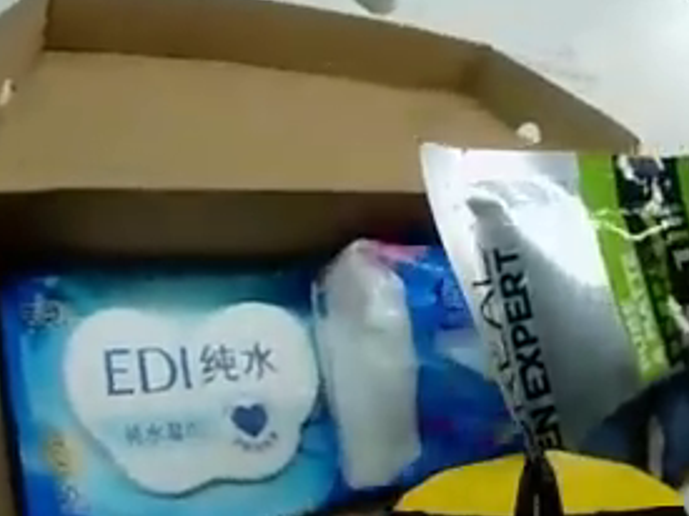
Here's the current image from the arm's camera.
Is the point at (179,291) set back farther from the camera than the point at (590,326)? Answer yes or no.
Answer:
yes
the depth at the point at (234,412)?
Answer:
20.7 centimetres
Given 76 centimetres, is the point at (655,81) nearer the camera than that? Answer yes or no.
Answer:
yes
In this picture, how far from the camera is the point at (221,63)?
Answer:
29.5 centimetres
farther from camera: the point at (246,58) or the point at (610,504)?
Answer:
the point at (246,58)
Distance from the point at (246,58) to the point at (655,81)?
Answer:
48.5 centimetres
